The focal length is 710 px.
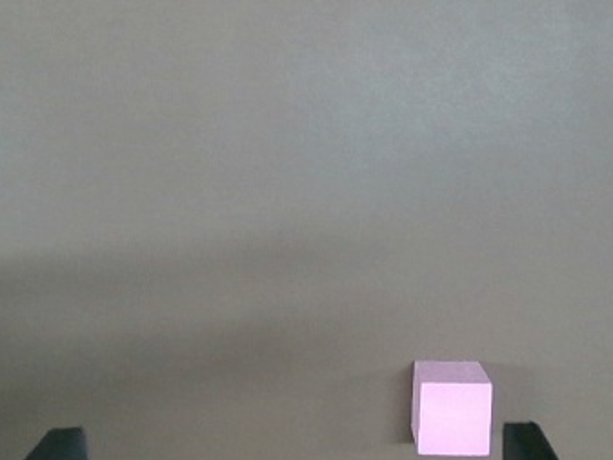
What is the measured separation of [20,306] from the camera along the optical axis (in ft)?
2.166

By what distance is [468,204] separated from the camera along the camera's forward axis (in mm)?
626

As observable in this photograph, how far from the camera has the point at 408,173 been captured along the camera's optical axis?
2.054 ft

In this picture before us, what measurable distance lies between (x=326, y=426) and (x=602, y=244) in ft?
0.987

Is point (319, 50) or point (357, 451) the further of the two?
point (357, 451)

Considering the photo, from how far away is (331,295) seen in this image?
643mm

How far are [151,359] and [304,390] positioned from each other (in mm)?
142

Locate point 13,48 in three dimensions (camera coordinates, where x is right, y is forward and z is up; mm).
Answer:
(-262, 632, 164)

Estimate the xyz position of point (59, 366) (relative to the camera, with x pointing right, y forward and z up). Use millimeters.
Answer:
(-225, 665, -123)

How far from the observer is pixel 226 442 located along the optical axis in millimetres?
665

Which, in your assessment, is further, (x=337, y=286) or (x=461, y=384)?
(x=337, y=286)

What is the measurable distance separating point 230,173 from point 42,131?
0.567 feet

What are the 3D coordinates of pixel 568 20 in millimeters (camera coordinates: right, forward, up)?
(233, 601, 186)

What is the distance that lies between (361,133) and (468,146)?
9.7cm

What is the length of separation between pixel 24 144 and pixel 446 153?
37.9cm

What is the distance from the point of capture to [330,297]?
0.643 meters

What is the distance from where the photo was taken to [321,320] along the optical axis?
2.121 feet

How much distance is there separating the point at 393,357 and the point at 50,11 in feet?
1.437

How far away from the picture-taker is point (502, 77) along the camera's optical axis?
61.1 centimetres

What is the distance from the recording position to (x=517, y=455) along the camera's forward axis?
13.9cm
